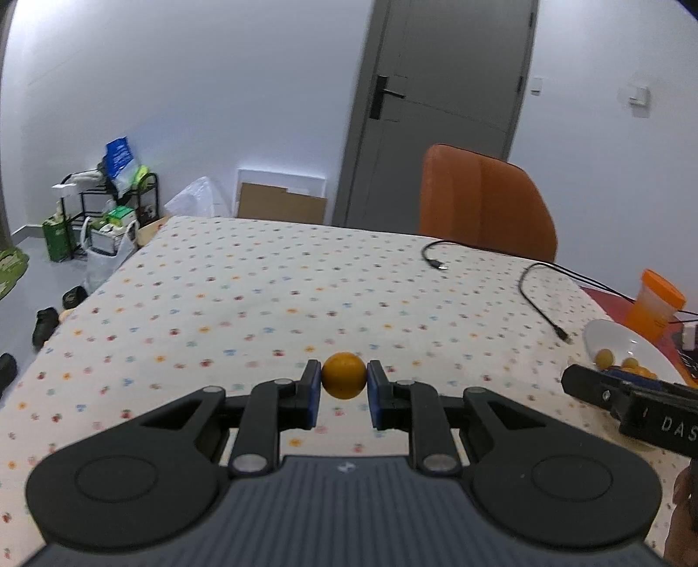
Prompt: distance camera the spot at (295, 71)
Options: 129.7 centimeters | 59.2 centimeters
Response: 129.7 centimeters

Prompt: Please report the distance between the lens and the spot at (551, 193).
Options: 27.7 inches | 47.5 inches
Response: 47.5 inches

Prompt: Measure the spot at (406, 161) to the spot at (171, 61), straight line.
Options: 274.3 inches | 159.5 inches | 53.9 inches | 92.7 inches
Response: 53.9 inches

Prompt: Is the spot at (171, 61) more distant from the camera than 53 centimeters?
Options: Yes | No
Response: Yes

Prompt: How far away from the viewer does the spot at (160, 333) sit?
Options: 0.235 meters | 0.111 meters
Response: 0.235 meters

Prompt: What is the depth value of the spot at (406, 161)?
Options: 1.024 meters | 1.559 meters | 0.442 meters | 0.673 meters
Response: 1.559 meters

